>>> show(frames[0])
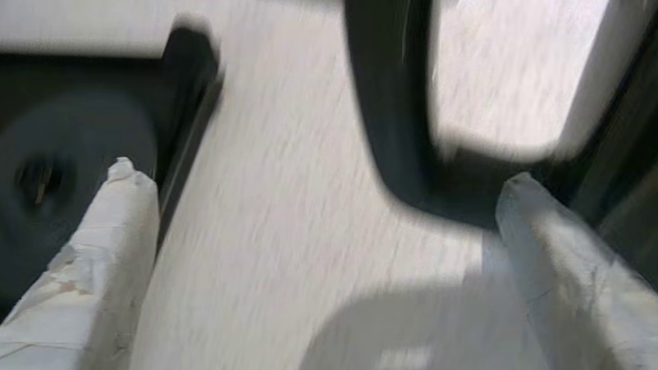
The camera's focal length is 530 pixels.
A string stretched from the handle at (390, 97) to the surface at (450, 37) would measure 8.9 inches.
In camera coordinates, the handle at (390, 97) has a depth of 4.6 inches.
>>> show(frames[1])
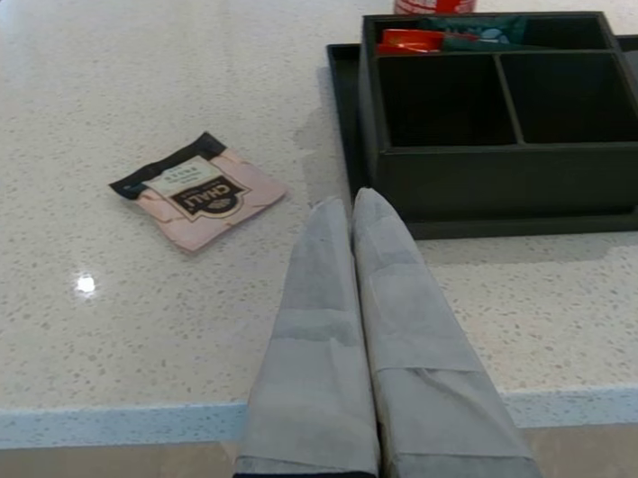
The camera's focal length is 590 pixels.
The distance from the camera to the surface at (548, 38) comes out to 15.5 inches.
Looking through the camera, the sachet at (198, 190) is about 15.7 inches away.
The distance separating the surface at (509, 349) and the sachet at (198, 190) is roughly 8.7 inches.
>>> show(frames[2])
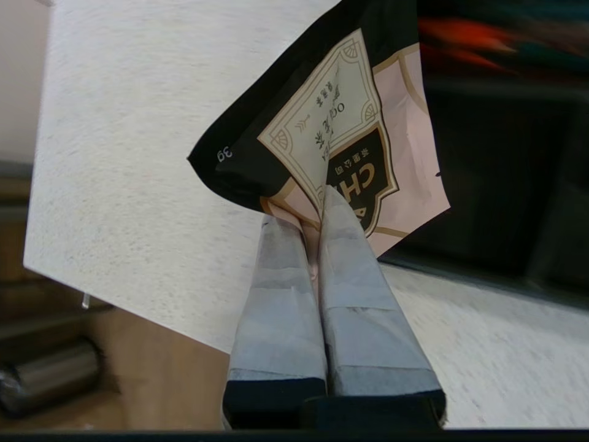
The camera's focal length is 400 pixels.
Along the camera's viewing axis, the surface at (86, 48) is 14.6 inches out.
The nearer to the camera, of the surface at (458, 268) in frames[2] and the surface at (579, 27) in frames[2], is the surface at (579, 27) in frames[2].
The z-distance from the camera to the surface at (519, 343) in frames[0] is 9.1 inches.
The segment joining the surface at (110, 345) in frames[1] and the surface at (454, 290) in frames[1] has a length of 7.7 inches.
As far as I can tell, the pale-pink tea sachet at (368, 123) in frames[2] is 5.3 inches from the camera.
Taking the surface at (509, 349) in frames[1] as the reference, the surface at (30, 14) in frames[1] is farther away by 11.2 inches.
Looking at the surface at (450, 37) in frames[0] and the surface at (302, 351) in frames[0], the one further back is the surface at (450, 37) in frames[0].
